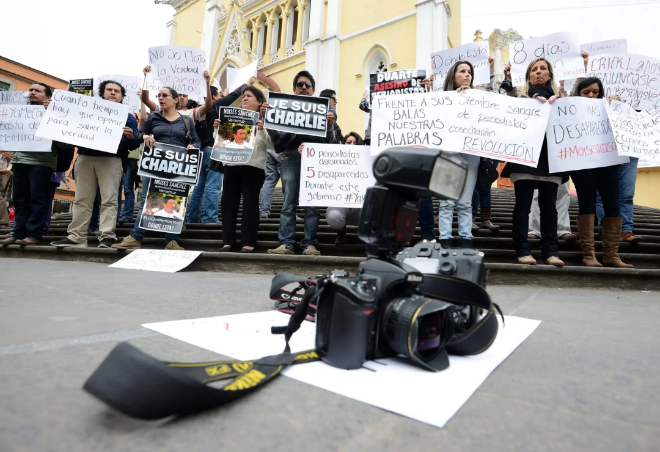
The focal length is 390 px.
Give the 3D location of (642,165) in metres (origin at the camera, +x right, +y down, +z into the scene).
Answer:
(3.69, -0.72, 4.61)

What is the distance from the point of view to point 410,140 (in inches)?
150

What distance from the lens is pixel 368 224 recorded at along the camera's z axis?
1.09 metres

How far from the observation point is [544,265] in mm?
3295

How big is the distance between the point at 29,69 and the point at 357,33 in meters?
15.6

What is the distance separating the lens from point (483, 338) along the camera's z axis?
1229 mm

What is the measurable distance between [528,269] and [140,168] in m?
3.98

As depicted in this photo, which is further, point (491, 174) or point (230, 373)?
point (491, 174)

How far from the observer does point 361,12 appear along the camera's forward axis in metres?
14.9

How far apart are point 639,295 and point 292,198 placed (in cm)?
304

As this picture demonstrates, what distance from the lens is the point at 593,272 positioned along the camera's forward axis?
10.5ft

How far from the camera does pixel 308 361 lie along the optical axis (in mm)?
1123

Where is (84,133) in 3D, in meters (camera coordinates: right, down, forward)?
(-2.71, -1.02, 4.32)

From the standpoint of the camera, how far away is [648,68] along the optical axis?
4.34 m

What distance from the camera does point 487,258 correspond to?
4.02 metres

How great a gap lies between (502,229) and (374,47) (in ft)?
38.3

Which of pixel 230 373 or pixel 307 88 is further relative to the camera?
pixel 307 88

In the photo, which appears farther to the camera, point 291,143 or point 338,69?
point 338,69

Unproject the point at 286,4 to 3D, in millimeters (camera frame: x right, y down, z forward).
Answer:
(-1920, -9872, 17406)

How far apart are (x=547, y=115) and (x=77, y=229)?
16.8 feet

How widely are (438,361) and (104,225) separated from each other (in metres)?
4.35

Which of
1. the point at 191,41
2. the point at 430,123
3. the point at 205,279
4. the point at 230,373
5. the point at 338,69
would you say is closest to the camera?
the point at 230,373

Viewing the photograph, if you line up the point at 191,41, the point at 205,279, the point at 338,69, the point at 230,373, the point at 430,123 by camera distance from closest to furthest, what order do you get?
the point at 230,373 < the point at 205,279 < the point at 430,123 < the point at 338,69 < the point at 191,41
